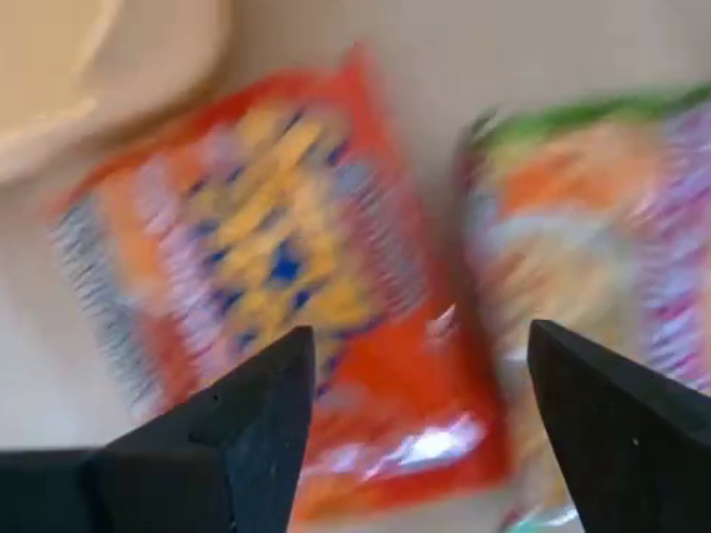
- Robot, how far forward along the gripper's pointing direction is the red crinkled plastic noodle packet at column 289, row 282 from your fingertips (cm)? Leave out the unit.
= 3.8
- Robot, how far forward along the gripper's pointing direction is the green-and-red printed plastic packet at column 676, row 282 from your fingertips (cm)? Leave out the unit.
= 2.5
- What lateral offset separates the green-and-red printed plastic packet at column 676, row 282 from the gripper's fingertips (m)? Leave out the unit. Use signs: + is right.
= 0.070
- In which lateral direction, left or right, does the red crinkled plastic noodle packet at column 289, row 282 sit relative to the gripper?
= left
